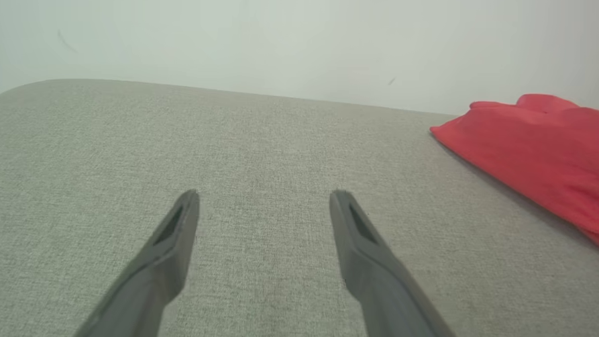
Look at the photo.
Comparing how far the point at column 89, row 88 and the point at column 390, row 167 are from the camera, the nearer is the point at column 390, row 167.
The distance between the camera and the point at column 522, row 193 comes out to 301 mm.
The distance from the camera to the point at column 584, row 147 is 272 mm.
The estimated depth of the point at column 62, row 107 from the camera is 338 mm.
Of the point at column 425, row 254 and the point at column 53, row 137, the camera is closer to the point at column 425, row 254.
